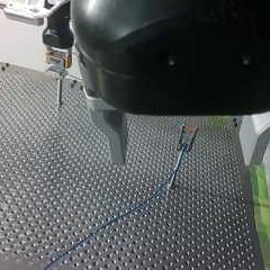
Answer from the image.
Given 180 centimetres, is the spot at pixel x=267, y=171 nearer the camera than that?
yes
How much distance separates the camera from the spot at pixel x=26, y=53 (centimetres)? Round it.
157 centimetres.
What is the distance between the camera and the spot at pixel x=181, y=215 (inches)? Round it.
Close to 28 inches.
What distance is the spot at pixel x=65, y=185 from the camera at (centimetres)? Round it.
Estimated at 72 centimetres.
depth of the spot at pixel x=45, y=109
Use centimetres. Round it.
The depth is 94 centimetres.
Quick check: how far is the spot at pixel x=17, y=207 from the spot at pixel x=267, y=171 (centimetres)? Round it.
About 63 centimetres.
